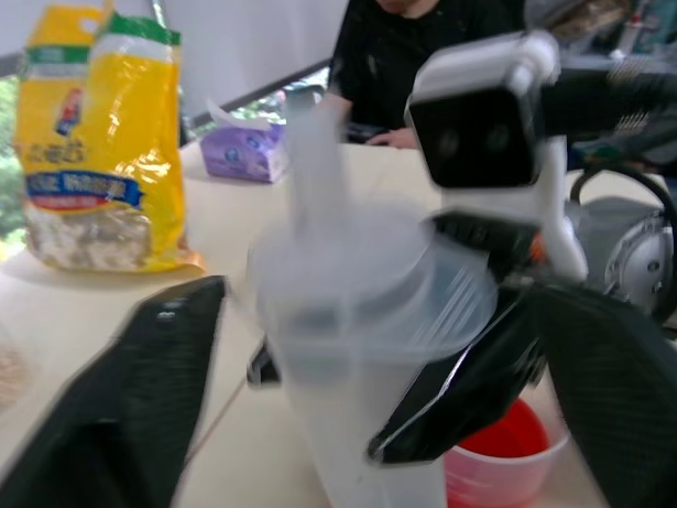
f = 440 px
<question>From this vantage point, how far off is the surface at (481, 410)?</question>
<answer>The camera is 3.9 in from the surface at (481, 410).</answer>
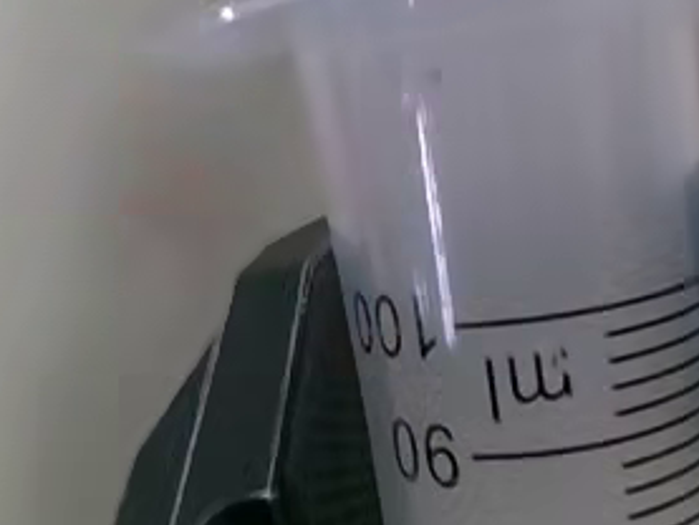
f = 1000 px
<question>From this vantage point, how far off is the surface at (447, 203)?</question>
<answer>The camera is 3.0 in from the surface at (447, 203).</answer>
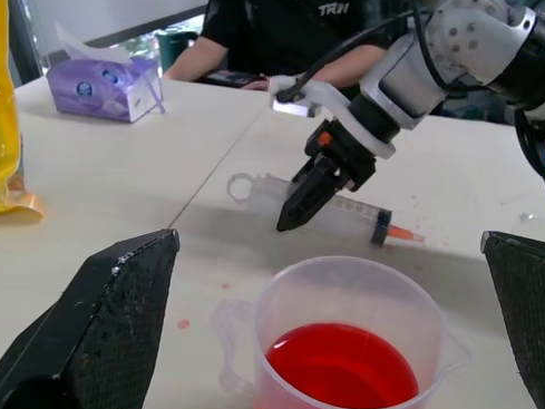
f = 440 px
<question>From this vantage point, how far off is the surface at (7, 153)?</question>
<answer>The camera is 15.8 in from the surface at (7, 153).</answer>
